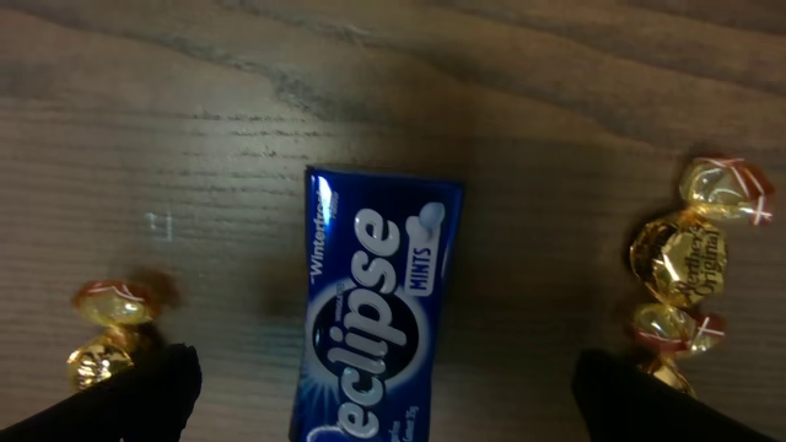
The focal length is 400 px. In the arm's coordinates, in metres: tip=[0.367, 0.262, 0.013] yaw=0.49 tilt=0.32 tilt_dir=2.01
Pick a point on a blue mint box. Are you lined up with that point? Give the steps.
Blue mint box: pixel (373, 295)
Where the gripper would land: (391, 348)
Gap right in the image ≈ -0.005 m
Gap up in the image ≈ 0.014 m
Image right, in the arm's axes = (cos(yaw), sin(yaw)) = (cos(0.49), sin(0.49)) = (0.882, 0.471)
Image up, in the arm's axes = (-sin(yaw), cos(yaw)) = (-0.471, 0.882)
Move = gap right × image right + gap up × image up = -0.005 × (0.882, 0.471) + 0.014 × (-0.471, 0.882) = (-0.011, 0.010) m
Target = tip + move = (0.367, 0.262) + (-0.011, 0.010) = (0.356, 0.272) m
Length of the move = √((-0.011)² + 0.010²) = 0.015 m
Lined up (within 0.02 m)? 0.015 < 0.02, so yes
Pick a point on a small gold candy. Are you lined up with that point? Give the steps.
Small gold candy: pixel (98, 362)
Where the gripper would land: (391, 348)
Gap right in the image ≈ -0.084 m
Gap up in the image ≈ -0.014 m
Image right, in the arm's axes = (cos(yaw), sin(yaw)) = (cos(0.49), sin(0.49)) = (0.882, 0.471)
Image up, in the arm's axes = (-sin(yaw), cos(yaw)) = (-0.471, 0.882)
Move = gap right × image right + gap up × image up = -0.084 × (0.882, 0.471) + (-0.014) × (-0.471, 0.882) = (-0.067, -0.052) m
Target = tip + move = (0.367, 0.262) + (-0.067, -0.052) = (0.300, 0.210) m
Length of the move = √((-0.067)² + (-0.052)²) = 0.085 m
Lined up (within 0.02 m)? 0.085 ≥ 0.02, so no
